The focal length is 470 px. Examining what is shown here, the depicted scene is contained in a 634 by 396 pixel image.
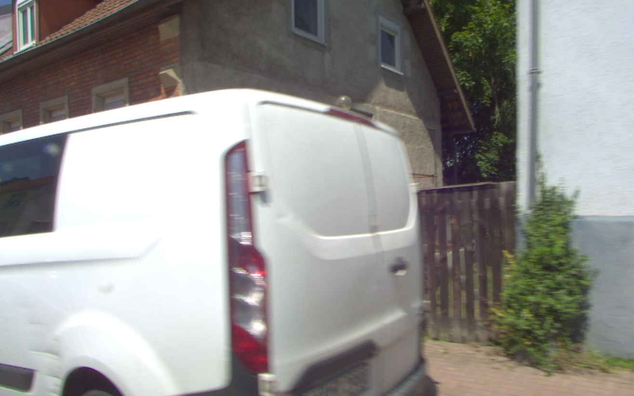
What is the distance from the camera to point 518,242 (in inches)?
178

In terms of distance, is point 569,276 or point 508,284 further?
point 508,284

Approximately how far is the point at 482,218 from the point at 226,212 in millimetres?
3566

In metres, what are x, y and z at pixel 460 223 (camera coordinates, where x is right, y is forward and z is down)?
(1.55, 4.98, 0.26)

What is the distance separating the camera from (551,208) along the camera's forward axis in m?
4.32

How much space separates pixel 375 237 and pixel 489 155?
14308mm

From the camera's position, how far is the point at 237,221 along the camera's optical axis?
1.81 meters

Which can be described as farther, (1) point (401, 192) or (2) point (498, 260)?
(2) point (498, 260)

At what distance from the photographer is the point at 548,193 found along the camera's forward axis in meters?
4.35

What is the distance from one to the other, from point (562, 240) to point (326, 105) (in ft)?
9.83

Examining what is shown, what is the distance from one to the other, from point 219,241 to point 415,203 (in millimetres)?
1460

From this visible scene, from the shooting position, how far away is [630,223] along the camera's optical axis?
3882 mm

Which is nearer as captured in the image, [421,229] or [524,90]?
[421,229]

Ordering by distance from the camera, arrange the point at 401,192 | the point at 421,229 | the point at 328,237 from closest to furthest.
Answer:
the point at 328,237 < the point at 401,192 < the point at 421,229

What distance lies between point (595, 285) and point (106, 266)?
3758 millimetres

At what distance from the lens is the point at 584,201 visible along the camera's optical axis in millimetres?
4187

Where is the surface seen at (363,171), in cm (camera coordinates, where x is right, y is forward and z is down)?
(24, 239, -13)

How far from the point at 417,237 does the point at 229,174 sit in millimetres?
1381

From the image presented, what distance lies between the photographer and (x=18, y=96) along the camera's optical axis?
1143 centimetres

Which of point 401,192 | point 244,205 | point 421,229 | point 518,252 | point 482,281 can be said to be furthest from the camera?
point 482,281

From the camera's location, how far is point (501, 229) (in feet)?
15.3

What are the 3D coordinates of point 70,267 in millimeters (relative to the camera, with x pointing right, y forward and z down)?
(-1172, 2319, 320)

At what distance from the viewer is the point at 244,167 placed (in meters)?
1.95
